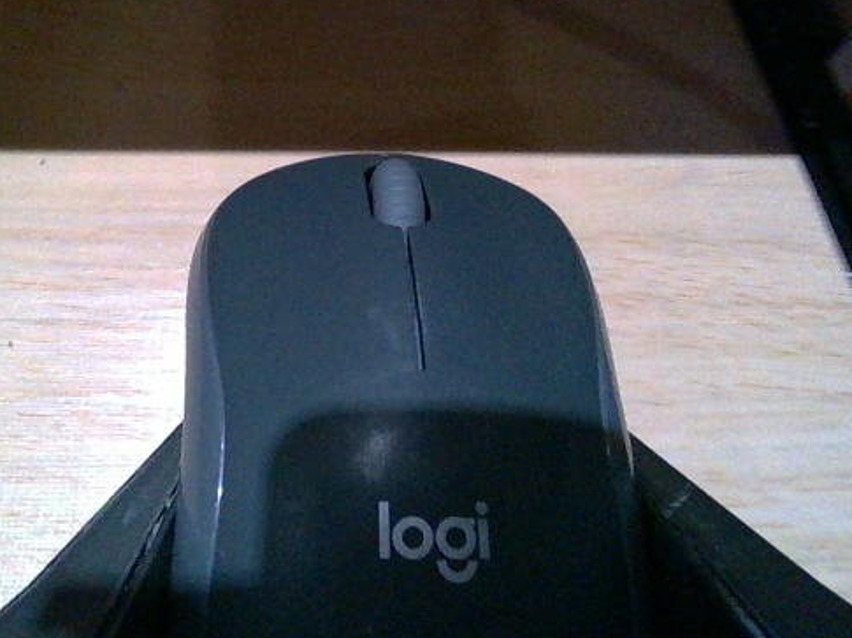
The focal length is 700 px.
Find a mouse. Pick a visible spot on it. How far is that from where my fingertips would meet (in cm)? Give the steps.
Where the fingertips would meet: at (387, 436), depth ≈ 10.0 cm
Mouse: at (408, 507), depth ≈ 7.2 cm
Ahead = object depth − fingertip depth = 7.2 − 10.0 = -2.8 cm
Right of the fingertips ≈ 0.0 cm
Down from the fingertips ≈ 0.1 cm
Total distance = √(ahead² + right² + down²) = √((-2.8)² + 0.0² + 0.1²) = 2.8 cm
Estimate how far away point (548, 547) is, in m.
0.073
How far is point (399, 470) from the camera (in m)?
0.074
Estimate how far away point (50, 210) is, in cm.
13.2
